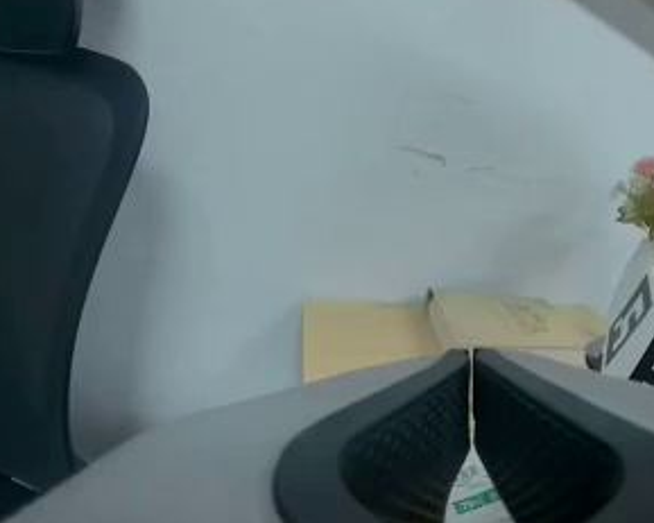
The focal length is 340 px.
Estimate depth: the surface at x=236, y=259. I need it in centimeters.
Its depth is about 53.9 cm.
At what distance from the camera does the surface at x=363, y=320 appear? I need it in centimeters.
About 52.9 cm.
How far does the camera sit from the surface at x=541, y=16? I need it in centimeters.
About 38.5 cm from the camera.
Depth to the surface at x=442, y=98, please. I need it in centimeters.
Maybe 44.8 cm.
